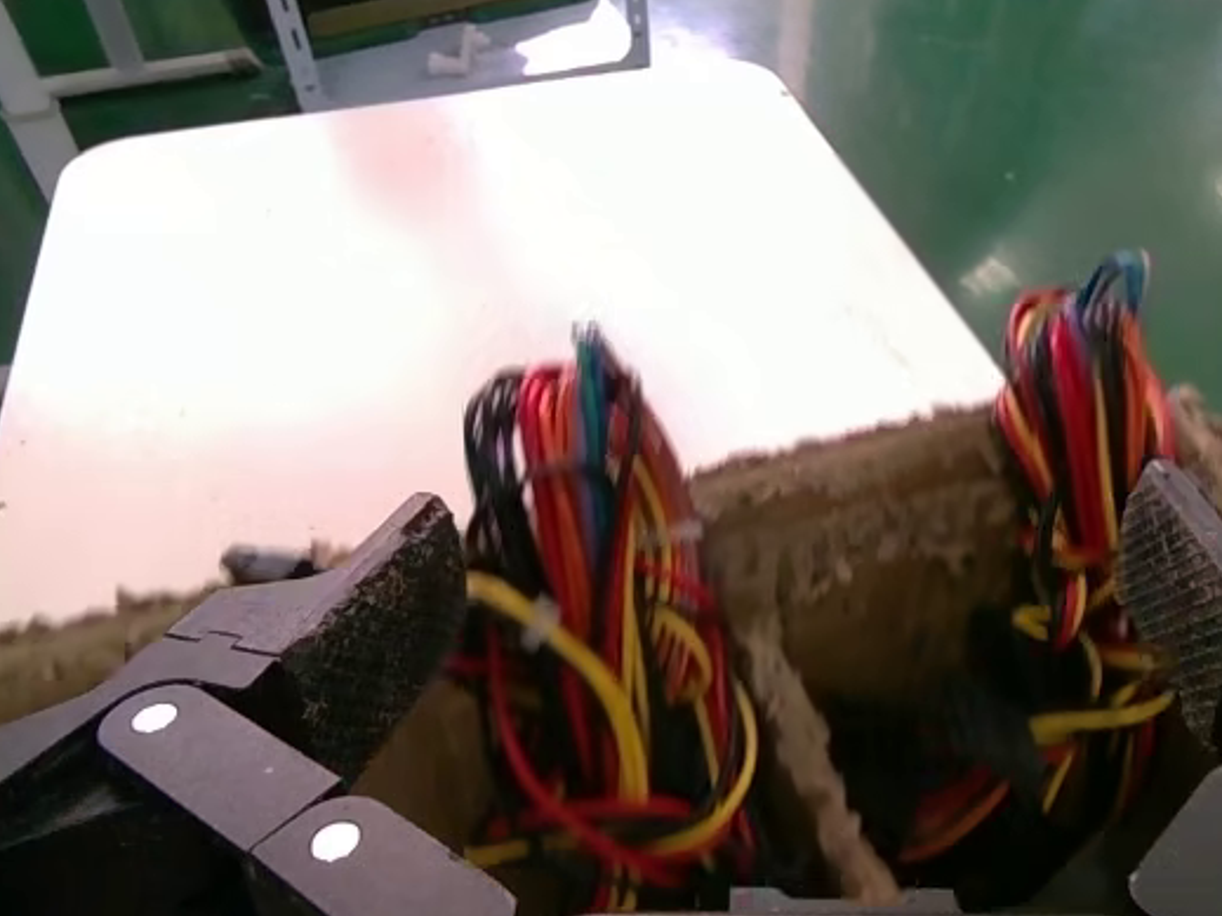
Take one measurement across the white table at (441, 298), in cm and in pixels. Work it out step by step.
Real size ≈ 59.6 cm
Opposite edges: (7, 397), (873, 200)
Size in the image = √((873 - 7)² + (397 - 200)²) = 888 px
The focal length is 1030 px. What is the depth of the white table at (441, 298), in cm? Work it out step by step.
Distance from the camera = focal length · real size / size in the image = 1030 · 59.6 / 888 = 69.1 cm
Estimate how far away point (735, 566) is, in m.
0.21
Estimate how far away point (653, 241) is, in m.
0.74
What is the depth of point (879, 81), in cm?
233.6
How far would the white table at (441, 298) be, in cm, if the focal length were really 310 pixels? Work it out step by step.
Distance from the camera = focal length · real size / size in the image = 310 · 59.6 / 888 = 20.8 cm
